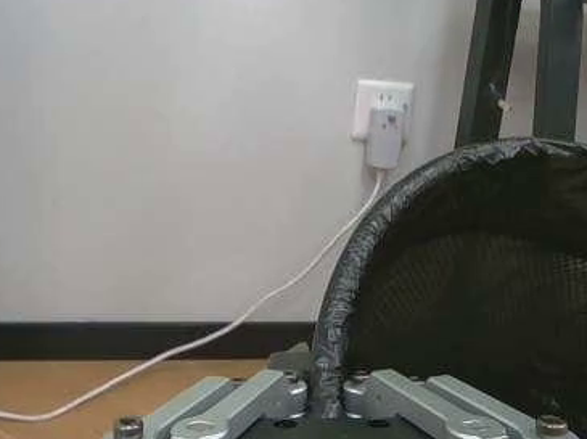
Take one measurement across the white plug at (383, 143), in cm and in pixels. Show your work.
Real size ~ 8.6 cm
Edges: (381, 167), (388, 107)
Apparent size = sqrt((388 - 381)**2 + (167 - 107)**2) = 60 px
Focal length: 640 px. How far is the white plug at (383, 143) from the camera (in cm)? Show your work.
Distance = focal length * real size / apparent size = 640 * 8.6 / 60 = 91.7 cm
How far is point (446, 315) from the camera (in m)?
0.26
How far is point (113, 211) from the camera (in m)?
0.88
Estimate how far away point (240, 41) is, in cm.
85.0
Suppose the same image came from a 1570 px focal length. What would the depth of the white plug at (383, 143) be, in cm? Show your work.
Distance = focal length * real size / apparent size = 1570 * 8.6 / 60 = 225.0 cm
